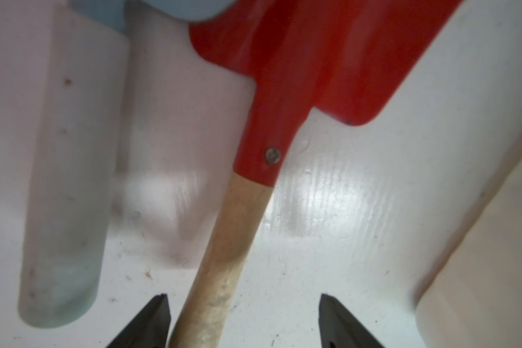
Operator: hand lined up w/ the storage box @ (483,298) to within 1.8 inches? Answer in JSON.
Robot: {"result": false}
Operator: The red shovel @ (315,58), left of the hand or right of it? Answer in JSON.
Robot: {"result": "right"}
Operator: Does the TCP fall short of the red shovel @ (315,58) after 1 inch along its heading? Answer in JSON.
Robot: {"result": false}
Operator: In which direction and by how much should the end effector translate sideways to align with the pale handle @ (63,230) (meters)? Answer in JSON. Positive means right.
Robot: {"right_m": -0.056}
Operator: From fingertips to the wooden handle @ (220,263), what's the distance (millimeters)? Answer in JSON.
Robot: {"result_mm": 29}
